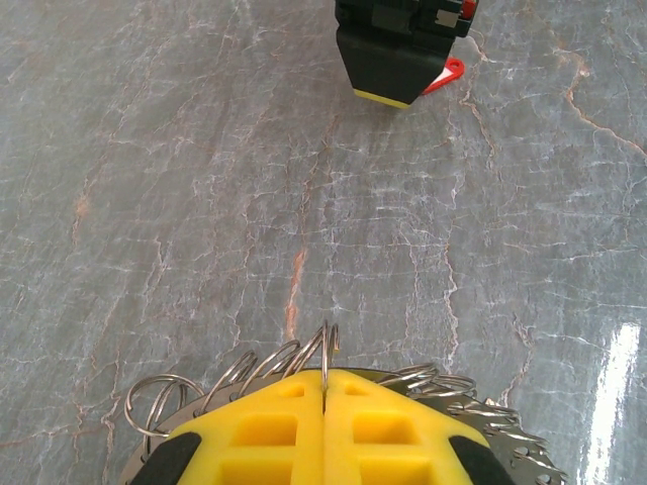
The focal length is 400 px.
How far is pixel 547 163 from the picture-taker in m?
0.238

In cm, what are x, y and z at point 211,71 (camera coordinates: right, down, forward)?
(-9.0, -14.6, 33.5)

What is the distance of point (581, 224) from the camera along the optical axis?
215 mm

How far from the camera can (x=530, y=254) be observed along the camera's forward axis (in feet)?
0.693

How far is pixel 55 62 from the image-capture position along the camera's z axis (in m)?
0.381

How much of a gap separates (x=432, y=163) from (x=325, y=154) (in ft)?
0.231

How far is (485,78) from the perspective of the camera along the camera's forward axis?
28.0 centimetres

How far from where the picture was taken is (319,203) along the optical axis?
249 millimetres

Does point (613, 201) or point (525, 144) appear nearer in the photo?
point (613, 201)

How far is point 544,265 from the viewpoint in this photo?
20.7cm

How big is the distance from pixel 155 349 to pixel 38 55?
356 millimetres

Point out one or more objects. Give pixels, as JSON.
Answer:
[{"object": "keyring", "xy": [487, 420]}]

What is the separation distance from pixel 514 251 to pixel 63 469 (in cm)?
25.6

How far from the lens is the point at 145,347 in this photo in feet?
0.721

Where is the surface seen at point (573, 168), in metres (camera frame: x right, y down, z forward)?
(0.151, -0.045, 0.233)

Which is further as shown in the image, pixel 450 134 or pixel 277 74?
pixel 277 74

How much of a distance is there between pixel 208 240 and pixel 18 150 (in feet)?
0.679

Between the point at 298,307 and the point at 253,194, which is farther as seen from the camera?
the point at 253,194
